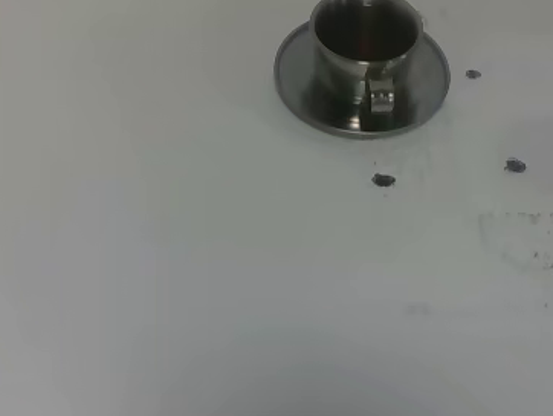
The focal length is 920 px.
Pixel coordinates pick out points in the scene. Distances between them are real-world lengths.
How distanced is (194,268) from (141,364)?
0.057 meters

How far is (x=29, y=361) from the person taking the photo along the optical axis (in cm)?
41.6

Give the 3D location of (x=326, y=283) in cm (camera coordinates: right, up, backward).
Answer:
(2.4, -3.6, -44.4)

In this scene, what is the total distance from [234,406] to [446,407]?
0.093 metres

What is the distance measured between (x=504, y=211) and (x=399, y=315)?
87 mm

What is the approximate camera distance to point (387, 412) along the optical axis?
400mm

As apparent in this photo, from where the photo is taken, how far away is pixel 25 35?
55.3cm

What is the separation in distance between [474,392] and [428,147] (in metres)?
0.150

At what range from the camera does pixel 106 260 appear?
0.451 metres

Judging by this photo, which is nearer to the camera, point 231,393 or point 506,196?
point 231,393

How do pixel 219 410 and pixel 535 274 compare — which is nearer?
pixel 219 410

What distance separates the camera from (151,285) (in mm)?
442

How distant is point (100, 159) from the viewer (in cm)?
49.3

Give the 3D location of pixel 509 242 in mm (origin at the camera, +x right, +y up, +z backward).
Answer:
(117, -17, -460)

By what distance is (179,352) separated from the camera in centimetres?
41.9

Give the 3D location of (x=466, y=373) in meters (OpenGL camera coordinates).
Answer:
(0.086, -0.075, -0.412)

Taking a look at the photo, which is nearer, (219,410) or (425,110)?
(219,410)

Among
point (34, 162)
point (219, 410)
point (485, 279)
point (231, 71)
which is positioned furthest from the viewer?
point (231, 71)

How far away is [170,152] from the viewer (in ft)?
1.631

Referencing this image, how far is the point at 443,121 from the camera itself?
1.681 ft

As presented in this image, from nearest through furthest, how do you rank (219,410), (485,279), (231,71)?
(219,410) → (485,279) → (231,71)

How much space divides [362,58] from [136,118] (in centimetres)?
12.7

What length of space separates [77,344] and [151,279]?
0.154 feet
